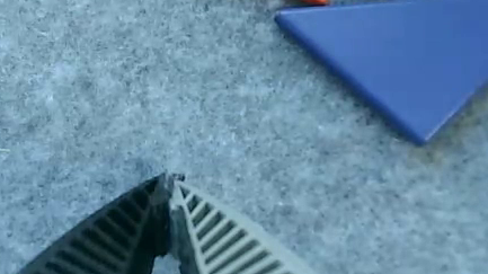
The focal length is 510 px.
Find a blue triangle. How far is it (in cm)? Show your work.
Position in the image: (417, 59)
Edges: (413, 1), (424, 143)
Apparent size = √((424 - 413)² + (143 - 1)²) = 142 px
True size ≈ 3.3 cm
Depth = focal length · true size / apparent size = 510 · 3.3 / 142 = 11.9 cm
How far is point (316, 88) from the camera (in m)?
0.132
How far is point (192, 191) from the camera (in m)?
0.117
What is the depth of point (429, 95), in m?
0.119
